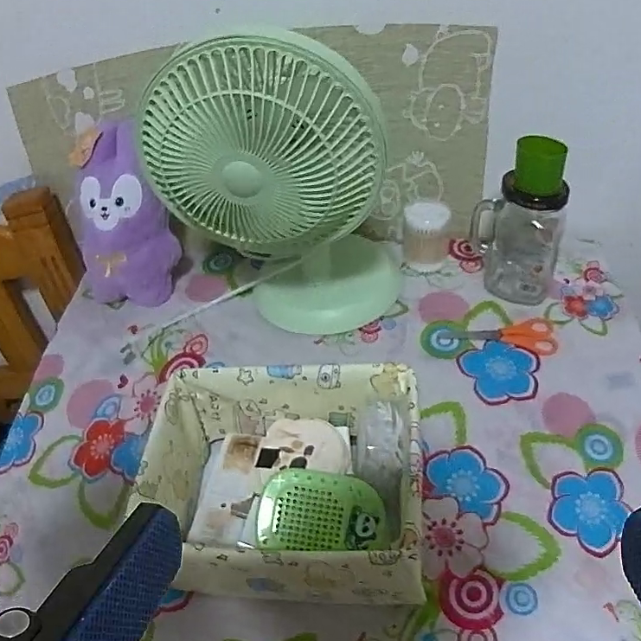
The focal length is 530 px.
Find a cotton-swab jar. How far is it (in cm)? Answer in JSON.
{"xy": [426, 238], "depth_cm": 60.5}
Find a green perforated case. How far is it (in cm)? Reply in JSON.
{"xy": [318, 510], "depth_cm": 36.2}
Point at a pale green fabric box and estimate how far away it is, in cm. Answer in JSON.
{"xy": [301, 575], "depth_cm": 31.2}
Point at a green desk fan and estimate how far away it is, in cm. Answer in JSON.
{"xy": [266, 164], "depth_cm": 37.6}
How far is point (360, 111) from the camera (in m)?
0.36
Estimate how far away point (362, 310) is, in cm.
57.9
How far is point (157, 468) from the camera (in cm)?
35.2
